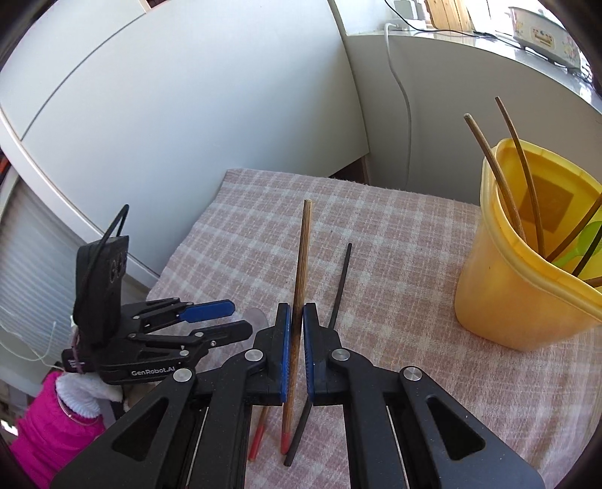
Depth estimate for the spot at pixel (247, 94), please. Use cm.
The z-distance from the camera to the spot at pixel (247, 94) is 32.9 centimetres.
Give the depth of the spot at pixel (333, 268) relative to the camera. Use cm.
In this image, the depth of the spot at pixel (333, 268) is roughly 24.7 centimetres.
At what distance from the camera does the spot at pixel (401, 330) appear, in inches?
The range from the camera to the spot at pixel (401, 330) is 7.4 inches.
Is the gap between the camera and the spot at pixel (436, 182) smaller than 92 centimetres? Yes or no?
Yes.
